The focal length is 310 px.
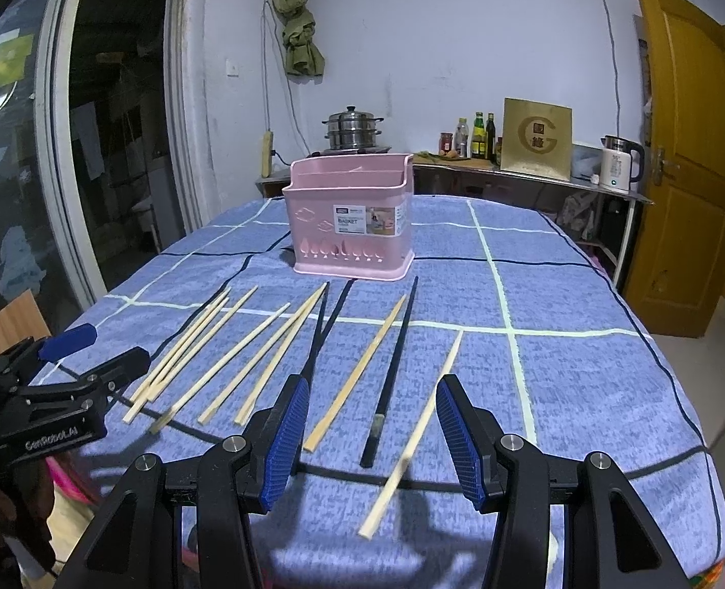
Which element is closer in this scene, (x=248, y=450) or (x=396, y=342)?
(x=248, y=450)

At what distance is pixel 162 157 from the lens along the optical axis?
4.924ft

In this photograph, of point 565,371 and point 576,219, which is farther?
point 576,219

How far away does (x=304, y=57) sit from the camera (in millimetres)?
1379

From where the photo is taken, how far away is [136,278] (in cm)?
43.9

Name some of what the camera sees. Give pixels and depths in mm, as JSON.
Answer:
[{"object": "basket", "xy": [355, 217], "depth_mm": 343}, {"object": "wooden chopsticks", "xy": [357, 370], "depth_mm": 238}]

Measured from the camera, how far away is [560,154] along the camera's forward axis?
0.968 meters

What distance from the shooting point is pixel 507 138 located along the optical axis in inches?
41.03

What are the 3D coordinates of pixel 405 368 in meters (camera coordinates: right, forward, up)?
(0.033, 0.237, -0.057)

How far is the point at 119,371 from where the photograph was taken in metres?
0.137

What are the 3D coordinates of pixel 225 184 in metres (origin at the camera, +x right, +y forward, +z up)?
(-0.612, 1.243, 0.492)

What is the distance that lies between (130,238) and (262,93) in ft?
8.636

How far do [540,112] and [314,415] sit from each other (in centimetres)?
127.2

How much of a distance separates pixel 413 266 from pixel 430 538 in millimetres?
315

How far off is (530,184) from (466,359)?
5.009ft

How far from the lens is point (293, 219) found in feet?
1.216

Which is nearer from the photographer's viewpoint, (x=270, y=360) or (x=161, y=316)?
(x=270, y=360)

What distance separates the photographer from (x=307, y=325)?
0.971 ft
